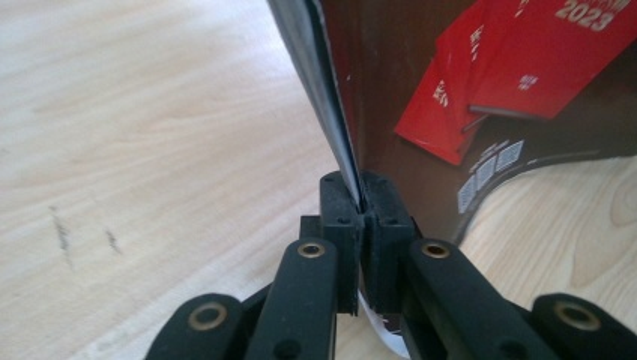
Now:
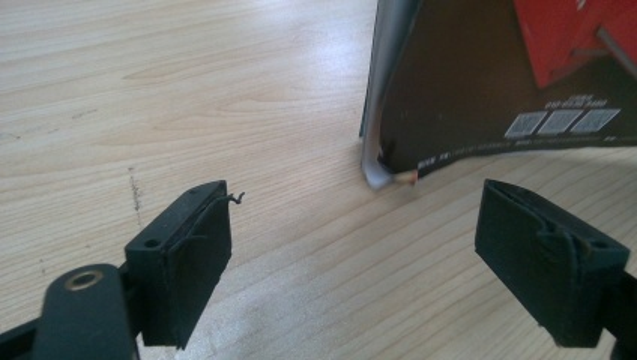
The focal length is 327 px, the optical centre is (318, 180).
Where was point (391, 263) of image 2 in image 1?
hidden
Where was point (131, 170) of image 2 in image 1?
[53, 209]
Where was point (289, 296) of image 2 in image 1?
hidden
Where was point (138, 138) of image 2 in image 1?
[58, 175]
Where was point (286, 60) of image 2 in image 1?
[203, 71]
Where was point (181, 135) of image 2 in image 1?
[102, 165]
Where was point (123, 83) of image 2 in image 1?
[34, 117]
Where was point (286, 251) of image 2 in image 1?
[217, 265]
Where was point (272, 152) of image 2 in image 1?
[197, 169]
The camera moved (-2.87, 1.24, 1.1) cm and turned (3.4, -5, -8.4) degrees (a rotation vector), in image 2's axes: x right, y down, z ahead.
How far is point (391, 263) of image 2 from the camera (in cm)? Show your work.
Same point in image 1: hidden, so can't triangulate
Depth ≈ 16.2 cm
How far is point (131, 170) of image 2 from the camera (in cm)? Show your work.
Same point in image 1: (53, 209)
Lens distortion: small
Corrected for the turn = (53, 209) rotated by (-3.4, 5, 8.4) degrees = (94, 191)
Parallax in x = 94 − 131 = -37 px
Pixels from centre = 94 − 318 = -224 px
Depth = (focal length × move right − pixels from centre × move ahead) / parallax = (327 × (-2.87) − (-224) × 1.1) / (-37) = (-938.49 − (-246.4)) / (-37) = -692.09 / (-37) = 18.7 cm
